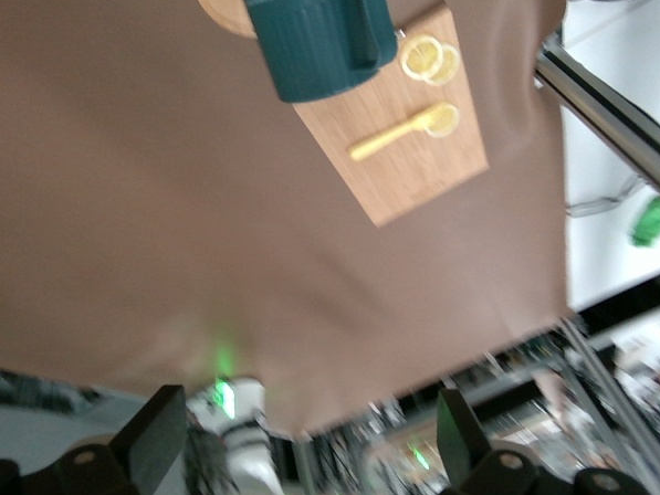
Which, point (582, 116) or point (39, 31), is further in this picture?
point (582, 116)

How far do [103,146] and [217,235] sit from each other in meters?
0.243

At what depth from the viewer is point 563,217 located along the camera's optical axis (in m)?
1.037

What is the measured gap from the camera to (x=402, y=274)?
3.401 feet

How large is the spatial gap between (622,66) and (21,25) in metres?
0.887

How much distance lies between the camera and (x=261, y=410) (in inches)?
48.09

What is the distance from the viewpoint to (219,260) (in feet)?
2.669

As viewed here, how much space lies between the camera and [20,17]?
447mm

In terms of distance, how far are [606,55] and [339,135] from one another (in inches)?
18.92

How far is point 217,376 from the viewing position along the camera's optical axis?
1172mm

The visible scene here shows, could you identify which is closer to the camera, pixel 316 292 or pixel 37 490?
pixel 37 490

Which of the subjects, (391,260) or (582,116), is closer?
(582,116)

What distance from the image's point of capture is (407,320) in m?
1.239

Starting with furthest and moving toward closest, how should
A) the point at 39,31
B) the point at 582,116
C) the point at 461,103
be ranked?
the point at 461,103
the point at 582,116
the point at 39,31

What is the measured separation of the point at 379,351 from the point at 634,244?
0.819 metres

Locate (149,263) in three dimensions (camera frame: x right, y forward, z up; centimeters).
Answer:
(-32.2, 77.0, -2.9)

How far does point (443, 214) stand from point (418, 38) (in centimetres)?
41.3

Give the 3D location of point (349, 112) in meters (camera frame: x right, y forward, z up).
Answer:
(0.029, 0.622, 0.197)

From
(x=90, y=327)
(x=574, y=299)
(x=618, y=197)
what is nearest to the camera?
(x=90, y=327)

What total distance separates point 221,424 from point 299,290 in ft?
1.631

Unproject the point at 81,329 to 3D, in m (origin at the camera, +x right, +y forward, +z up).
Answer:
(-0.496, 0.859, -0.165)

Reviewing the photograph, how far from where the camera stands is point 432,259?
102.0 centimetres

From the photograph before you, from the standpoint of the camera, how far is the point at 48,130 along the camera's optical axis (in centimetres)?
54.2
